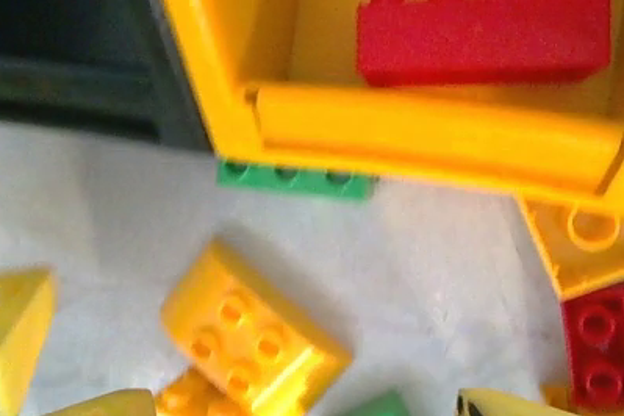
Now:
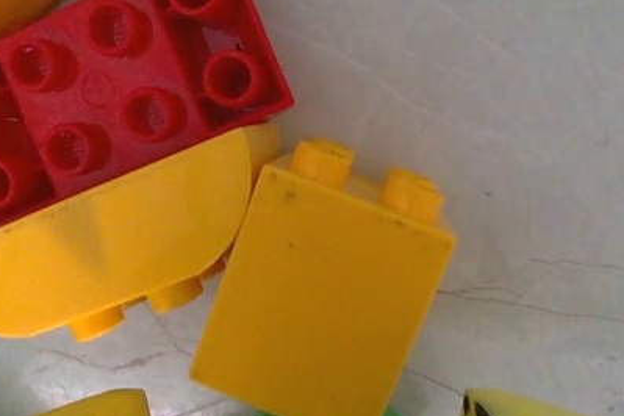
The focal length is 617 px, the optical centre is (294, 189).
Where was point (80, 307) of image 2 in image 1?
out of view
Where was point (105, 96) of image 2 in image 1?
out of view
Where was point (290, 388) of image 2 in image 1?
out of view
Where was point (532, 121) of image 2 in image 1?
out of view
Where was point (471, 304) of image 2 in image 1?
out of view
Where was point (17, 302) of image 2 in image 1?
out of view
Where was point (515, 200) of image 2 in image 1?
out of view
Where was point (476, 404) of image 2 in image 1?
on the gripper
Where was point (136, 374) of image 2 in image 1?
out of view
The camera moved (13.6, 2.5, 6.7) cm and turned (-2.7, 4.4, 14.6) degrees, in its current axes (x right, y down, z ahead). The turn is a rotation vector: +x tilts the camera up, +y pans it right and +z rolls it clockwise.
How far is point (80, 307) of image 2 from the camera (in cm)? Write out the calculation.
Same point in image 1: out of view, so can't triangulate
Depth by eye: about 10.2 cm
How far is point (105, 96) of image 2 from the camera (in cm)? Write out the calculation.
Same point in image 1: out of view, so can't triangulate
Depth by eye: about 10.8 cm
